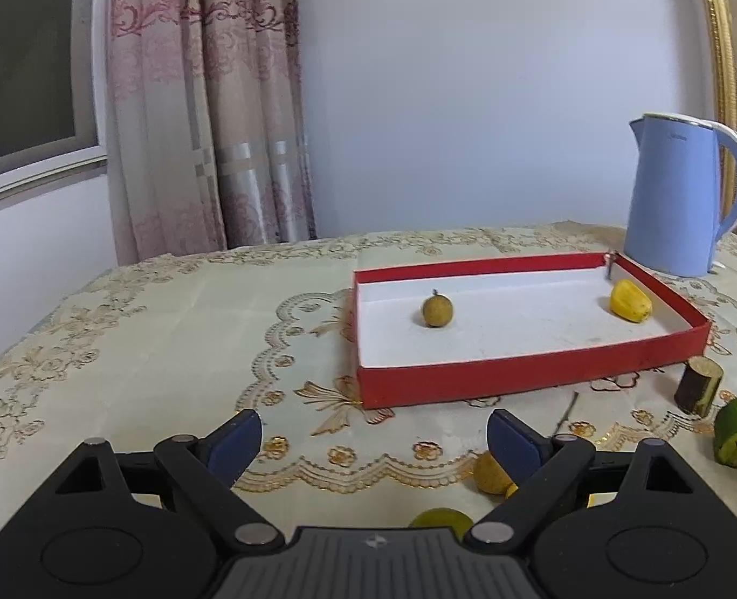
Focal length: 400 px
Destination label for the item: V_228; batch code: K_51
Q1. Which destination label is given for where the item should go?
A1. The item should go to the destination labelled V_228.

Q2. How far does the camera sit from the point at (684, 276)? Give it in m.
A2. About 0.451 m.

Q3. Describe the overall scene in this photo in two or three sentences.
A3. A black gripper with blue pads reaches over a table covered by a cream cloth with gold decoration. On the table are a shallow tray with red sides holding a round brown item and a yellow item, a blue kettle, and several other produce-like items. A pale wall, a patterned curtain and part of a window are in the background.

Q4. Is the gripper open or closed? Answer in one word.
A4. Open

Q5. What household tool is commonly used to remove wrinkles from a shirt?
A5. A clothes iron

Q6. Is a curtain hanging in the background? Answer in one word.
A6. Yes

